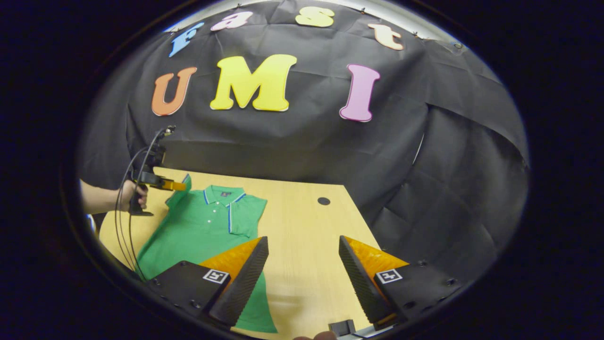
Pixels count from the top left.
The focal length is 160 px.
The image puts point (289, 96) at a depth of 0.526 metres.
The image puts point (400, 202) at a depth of 0.770 metres.
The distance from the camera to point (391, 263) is 0.077 metres.
